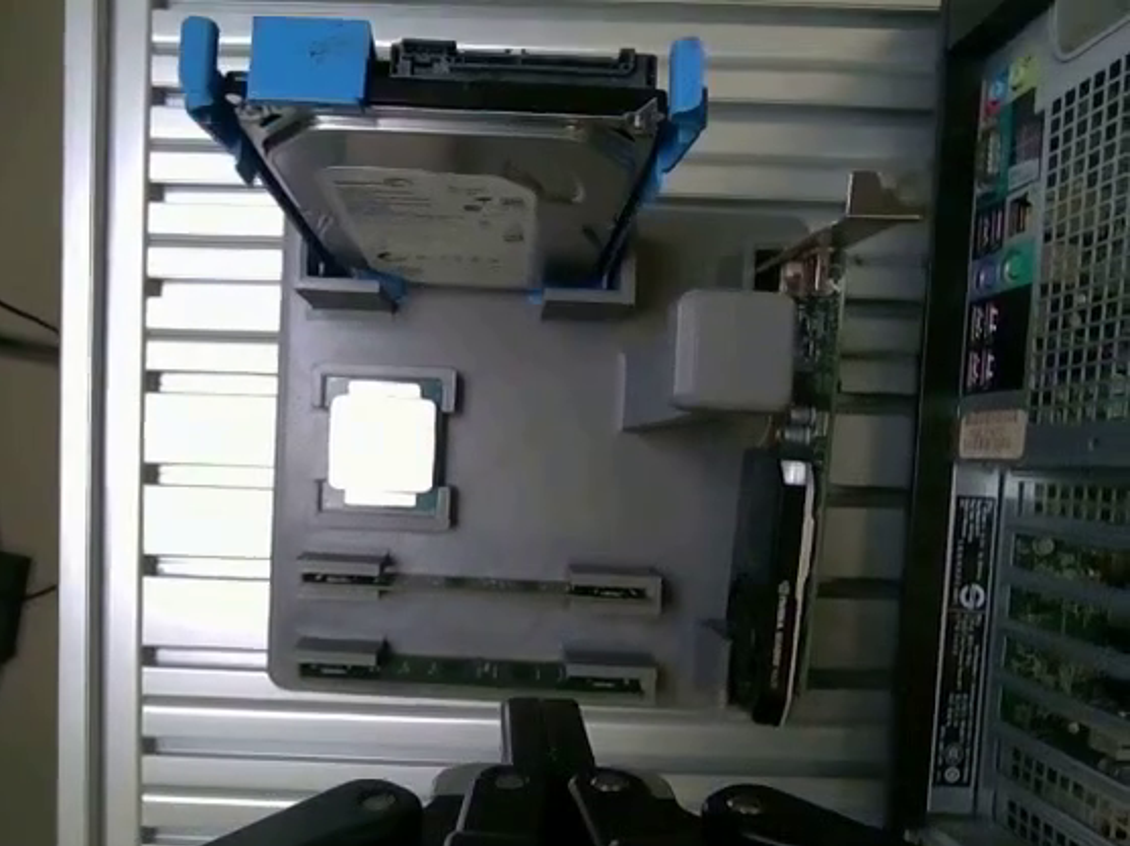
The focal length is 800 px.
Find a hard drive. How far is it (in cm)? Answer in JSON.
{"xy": [451, 193], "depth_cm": 22.0}
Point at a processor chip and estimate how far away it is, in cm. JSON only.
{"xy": [384, 445], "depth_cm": 31.7}
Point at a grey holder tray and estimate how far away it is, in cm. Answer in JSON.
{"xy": [522, 510], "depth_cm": 33.1}
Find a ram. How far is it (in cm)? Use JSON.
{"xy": [477, 666], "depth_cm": 33.3}
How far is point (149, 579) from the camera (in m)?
0.345
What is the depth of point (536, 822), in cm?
9.7
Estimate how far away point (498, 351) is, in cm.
32.9
